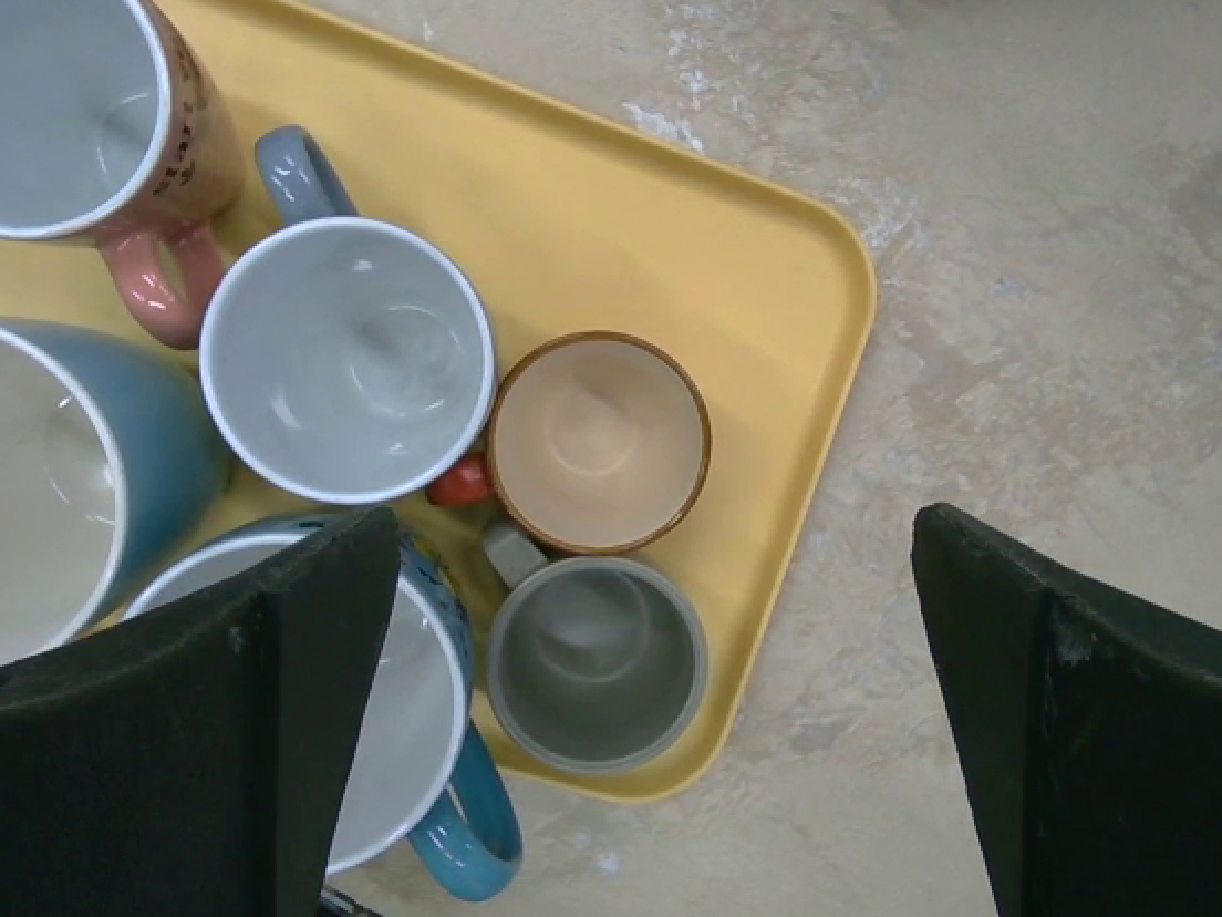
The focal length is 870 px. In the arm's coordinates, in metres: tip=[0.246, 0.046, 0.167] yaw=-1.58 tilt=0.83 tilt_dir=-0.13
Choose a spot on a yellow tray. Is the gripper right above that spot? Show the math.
Yellow tray: pixel (581, 222)
Spot straight below the gripper: (602, 442)
Error right in the image: about -0.006 m
Error up in the image: about 0.075 m
Image right, in the arm's axes = (cos(yaw), sin(yaw)) = (cos(-1.58), sin(-1.58)) = (-0.009, -1.000)
Image up, in the arm's axes = (-sin(yaw), cos(yaw)) = (1.000, -0.009)
Move = error right * image right + error up * image up = -0.006 * (-0.009, -1.000) + 0.075 * (1.000, -0.009) = (0.075, 0.005) m
New position = tip + move = (0.246, 0.046) + (0.075, 0.005) = (0.321, 0.051) m
Length of the move = sqrt(0.075^2 + 0.005^2) = 0.075 m
Lined up (within 0.02 m)? 0.075 >= 0.02, so no
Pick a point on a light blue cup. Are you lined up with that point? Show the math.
Light blue cup: pixel (421, 760)
Spot straight below the gripper: (602, 442)
Error right in the image: about -0.049 m
Error up in the image: about -0.069 m
Image right, in the arm's axes = (cos(yaw), sin(yaw)) = (cos(-1.58), sin(-1.58)) = (-0.009, -1.000)
Image up, in the arm's axes = (-sin(yaw), cos(yaw)) = (1.000, -0.009)
Move = error right * image right + error up * image up = -0.049 * (-0.009, -1.000) + (-0.069) * (1.000, -0.009) = (-0.069, 0.050) m
New position = tip + move = (0.246, 0.046) + (-0.069, 0.050) = (0.177, 0.096) m
Length of the move = sqrt((-0.069)^2 + 0.050^2) = 0.085 m
Lined up (within 0.02 m)? 0.085 >= 0.02, so no
